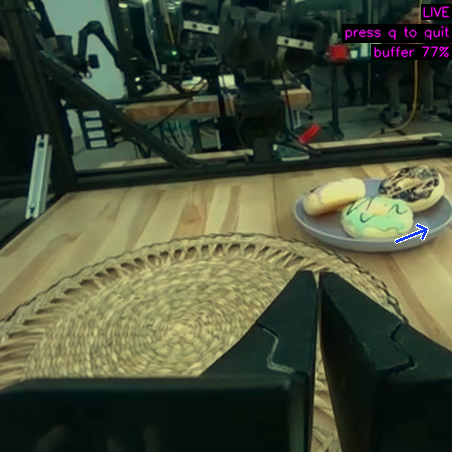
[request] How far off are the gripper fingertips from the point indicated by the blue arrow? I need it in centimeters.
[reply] 40.1
